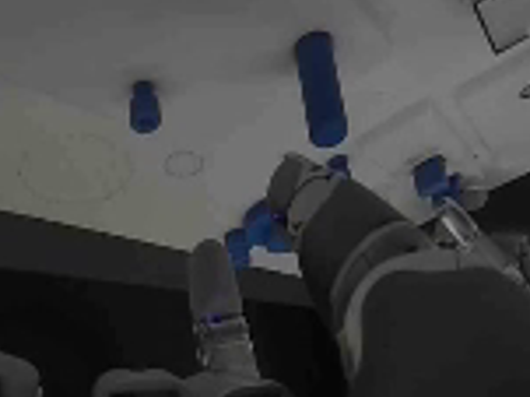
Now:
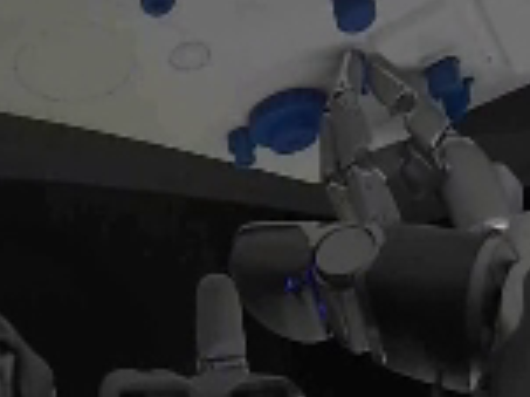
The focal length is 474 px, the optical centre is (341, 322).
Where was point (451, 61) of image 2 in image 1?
[437, 160]
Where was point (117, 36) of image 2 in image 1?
[113, 146]
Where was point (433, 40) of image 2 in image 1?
[417, 142]
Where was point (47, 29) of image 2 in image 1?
[48, 139]
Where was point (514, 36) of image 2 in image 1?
[497, 134]
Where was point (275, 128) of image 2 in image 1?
[268, 230]
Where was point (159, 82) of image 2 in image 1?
[156, 188]
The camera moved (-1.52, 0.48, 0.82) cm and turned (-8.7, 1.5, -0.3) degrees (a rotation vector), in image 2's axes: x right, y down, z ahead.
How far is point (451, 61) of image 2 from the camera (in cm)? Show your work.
Same point in image 1: (437, 160)
Lens distortion: too large to triangulate
Estimated depth ≈ 30.4 cm
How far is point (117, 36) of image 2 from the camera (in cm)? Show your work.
Same point in image 1: (113, 146)
Lens distortion: too large to triangulate
Estimated depth ≈ 20.5 cm
